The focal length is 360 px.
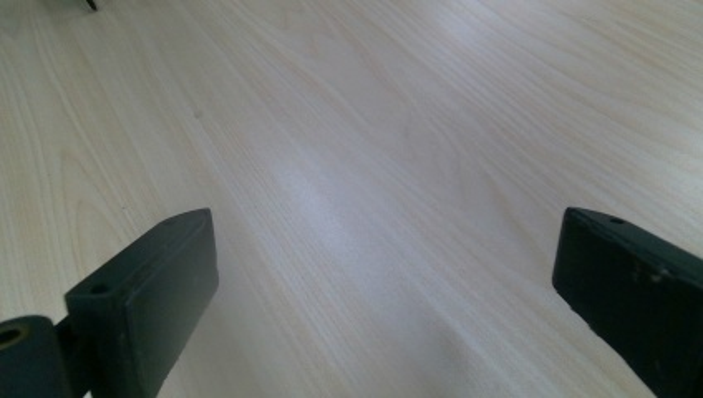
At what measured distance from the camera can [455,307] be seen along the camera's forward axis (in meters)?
0.163

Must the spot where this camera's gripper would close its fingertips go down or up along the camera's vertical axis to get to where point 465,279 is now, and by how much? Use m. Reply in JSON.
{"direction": "down", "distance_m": 0.031}

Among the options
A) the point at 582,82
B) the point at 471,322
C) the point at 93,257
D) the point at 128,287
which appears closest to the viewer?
the point at 128,287

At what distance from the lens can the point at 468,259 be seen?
0.174 m

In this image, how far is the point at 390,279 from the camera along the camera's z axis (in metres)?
0.171

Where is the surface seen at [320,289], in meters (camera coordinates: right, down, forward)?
(-0.014, 0.043, 0.171)

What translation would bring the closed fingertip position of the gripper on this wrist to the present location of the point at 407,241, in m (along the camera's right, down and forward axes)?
(0.019, 0.015, 0.068)

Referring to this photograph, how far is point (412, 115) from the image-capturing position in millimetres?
219

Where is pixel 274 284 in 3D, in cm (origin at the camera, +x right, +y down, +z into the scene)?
(-3.7, 4.1, 17.3)

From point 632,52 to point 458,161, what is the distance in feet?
0.491

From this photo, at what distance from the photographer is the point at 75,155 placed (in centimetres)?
21.7

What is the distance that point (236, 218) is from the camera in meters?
0.191

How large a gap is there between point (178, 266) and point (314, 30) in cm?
23.1

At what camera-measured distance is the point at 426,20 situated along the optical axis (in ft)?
0.854

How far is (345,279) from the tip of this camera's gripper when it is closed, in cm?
6.9

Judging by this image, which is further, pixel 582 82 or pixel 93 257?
pixel 582 82

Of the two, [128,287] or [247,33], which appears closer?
[128,287]

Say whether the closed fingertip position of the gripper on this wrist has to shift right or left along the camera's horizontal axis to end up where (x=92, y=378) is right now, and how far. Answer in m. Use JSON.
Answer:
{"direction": "left", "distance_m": 0.053}

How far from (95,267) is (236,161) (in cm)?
8.9

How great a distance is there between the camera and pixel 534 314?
16.0cm

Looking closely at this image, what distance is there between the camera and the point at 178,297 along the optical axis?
0.247ft

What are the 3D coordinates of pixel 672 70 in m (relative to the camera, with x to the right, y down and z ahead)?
(0.202, -0.081, 0.226)

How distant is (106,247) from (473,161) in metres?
0.201

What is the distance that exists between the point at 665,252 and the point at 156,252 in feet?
0.321

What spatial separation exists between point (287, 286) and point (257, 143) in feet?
0.292

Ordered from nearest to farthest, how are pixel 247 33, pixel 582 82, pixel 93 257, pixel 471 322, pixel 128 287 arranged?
pixel 128 287, pixel 471 322, pixel 93 257, pixel 582 82, pixel 247 33

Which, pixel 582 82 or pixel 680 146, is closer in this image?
pixel 680 146
